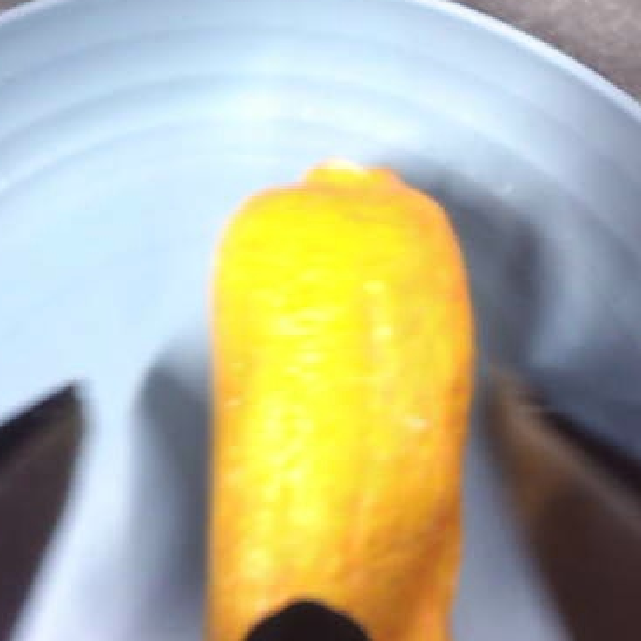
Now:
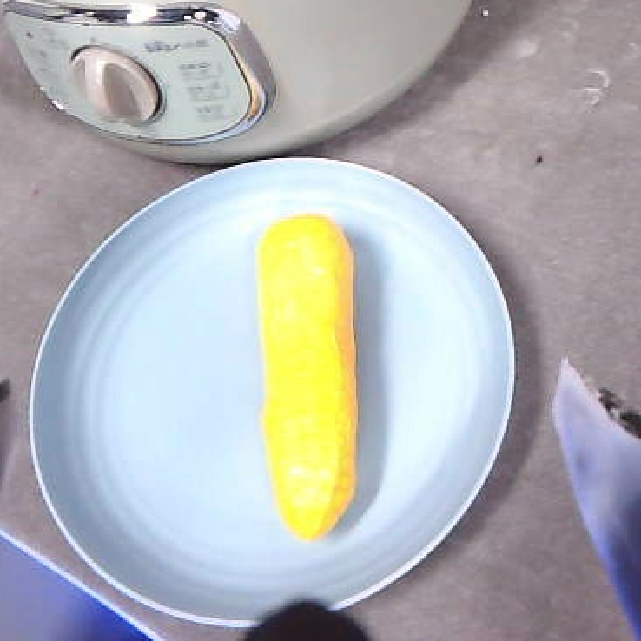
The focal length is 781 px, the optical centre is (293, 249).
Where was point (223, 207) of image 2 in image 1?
[117, 75]
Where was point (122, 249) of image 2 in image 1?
out of view
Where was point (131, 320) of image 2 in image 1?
out of view
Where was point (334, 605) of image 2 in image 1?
out of view
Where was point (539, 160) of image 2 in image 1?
out of view
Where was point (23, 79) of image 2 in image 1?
out of view
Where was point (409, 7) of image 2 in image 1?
out of view
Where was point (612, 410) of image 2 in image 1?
on the gripper
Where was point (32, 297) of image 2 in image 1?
out of view
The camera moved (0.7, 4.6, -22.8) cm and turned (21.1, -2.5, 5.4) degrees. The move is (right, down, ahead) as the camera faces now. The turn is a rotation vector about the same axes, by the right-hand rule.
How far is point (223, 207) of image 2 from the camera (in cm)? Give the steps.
Same point in image 1: (117, 75)
Lens distortion: small
Without the rotation = (117, 75) rotated by (-21.1, 2.5, -5.4) degrees = (153, 382)
Disparity in y = 382 - 207 = 175 px
Pixels from centre = 382 - 249 = 133 px
Depth = (focal length · move down - pixels from centre · move ahead) / disparity = (781 · 4.6 - 133 · (-22.8)) / 175 = (3592.6 - (-3032.4)) / 175 = 6625 / 175 = 37.9 cm
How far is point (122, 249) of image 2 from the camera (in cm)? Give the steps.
Same point in image 1: out of view, so can't triangulate
Depth ≈ 36.9 cm
